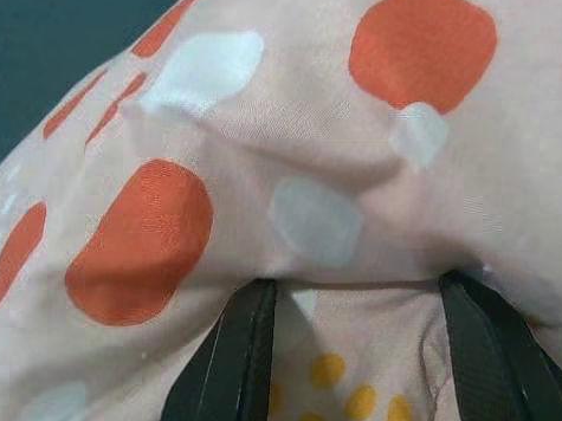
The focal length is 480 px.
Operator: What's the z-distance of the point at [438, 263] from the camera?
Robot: 9.9 centimeters.
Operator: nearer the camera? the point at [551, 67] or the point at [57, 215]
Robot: The point at [551, 67].
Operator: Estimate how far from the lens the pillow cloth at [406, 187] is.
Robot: 9.0 centimeters.
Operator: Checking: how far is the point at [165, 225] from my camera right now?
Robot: 9.5 centimeters.
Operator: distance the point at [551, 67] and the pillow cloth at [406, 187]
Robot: 3.4 centimeters.
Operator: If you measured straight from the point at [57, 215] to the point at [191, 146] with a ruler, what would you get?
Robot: 3.8 centimeters.
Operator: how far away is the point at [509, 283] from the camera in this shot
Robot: 8.9 centimeters.
